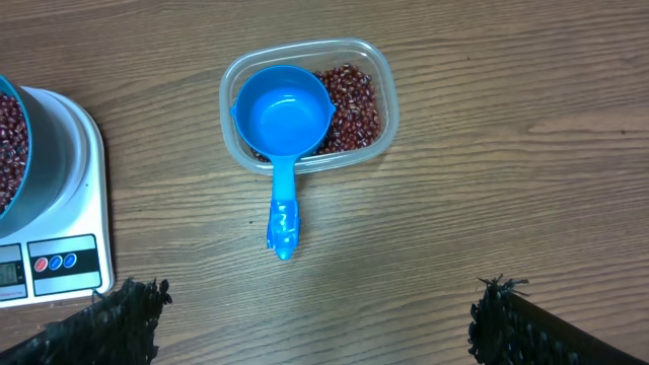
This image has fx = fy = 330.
In camera coordinates, the blue scoop has a depth of 33.6 cm.
Of the bowl at pixel (320, 55) and the scale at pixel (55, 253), the one the claw is nearest to is the bowl.
Taken left-right from the claw, the blue scoop is located 4.2 cm to the left.
